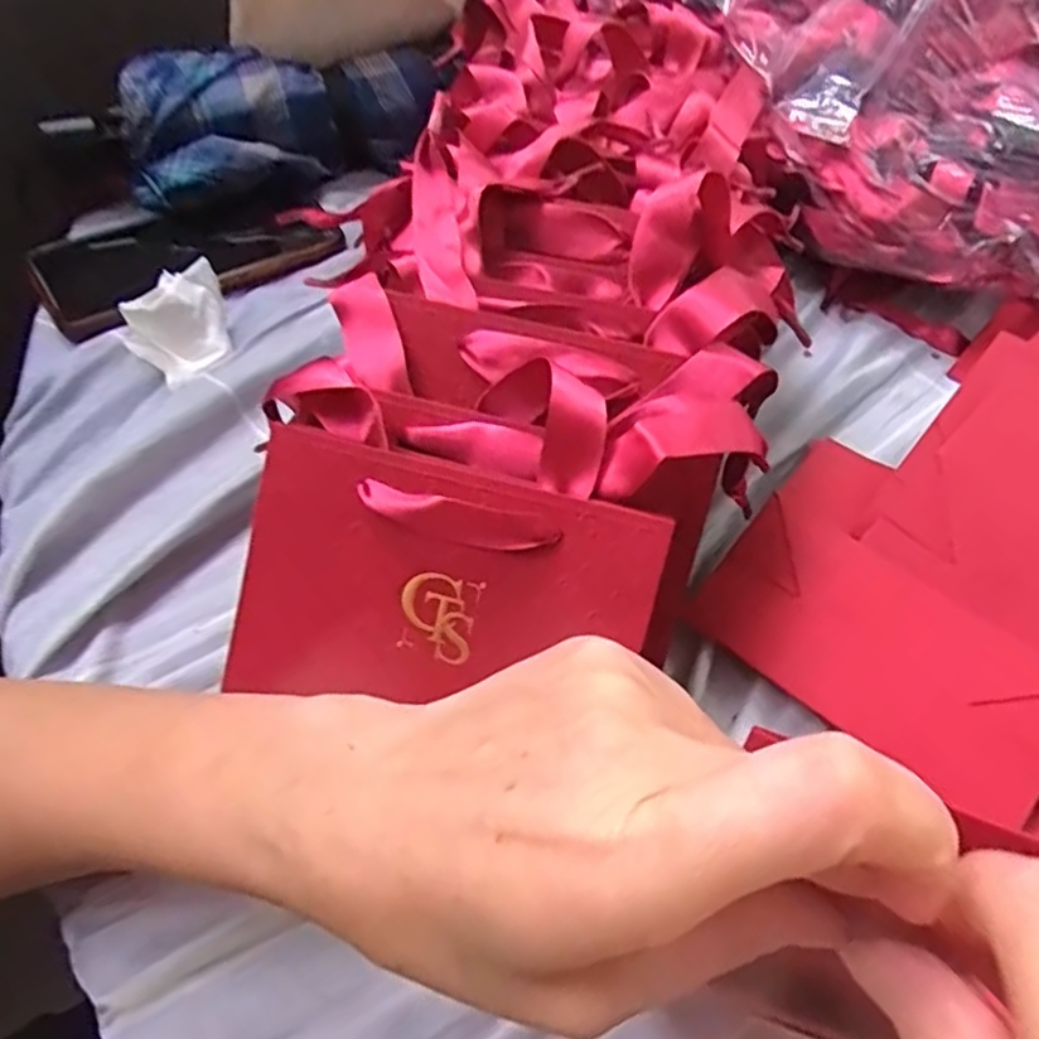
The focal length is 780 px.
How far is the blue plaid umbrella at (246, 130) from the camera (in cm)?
49.1
